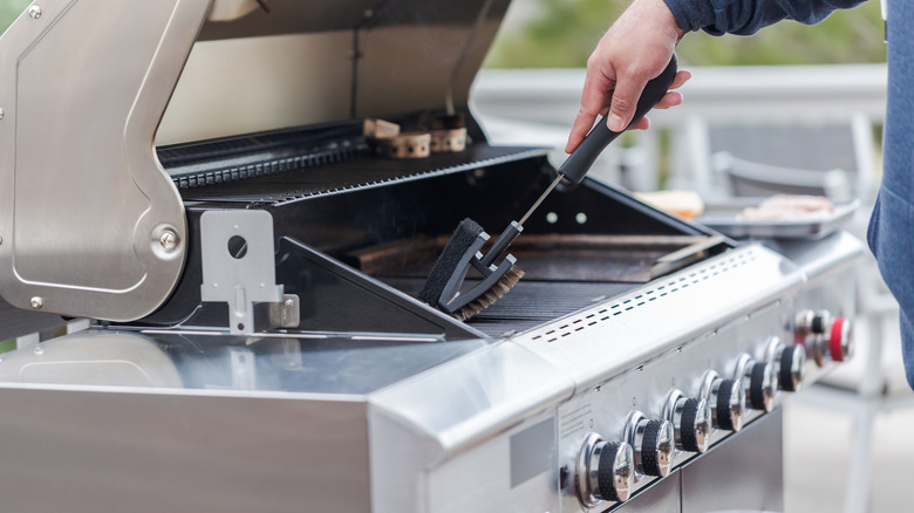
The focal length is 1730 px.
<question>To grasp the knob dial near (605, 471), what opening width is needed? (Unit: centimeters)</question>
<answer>Roughly 6.5 centimeters.</answer>
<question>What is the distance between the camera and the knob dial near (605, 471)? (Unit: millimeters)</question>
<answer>Roughly 1816 millimeters.</answer>
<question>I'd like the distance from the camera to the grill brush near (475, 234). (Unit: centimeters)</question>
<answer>Roughly 188.4 centimeters.</answer>
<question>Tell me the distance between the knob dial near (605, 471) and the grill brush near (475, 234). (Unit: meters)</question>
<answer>Roughly 0.293 meters.</answer>
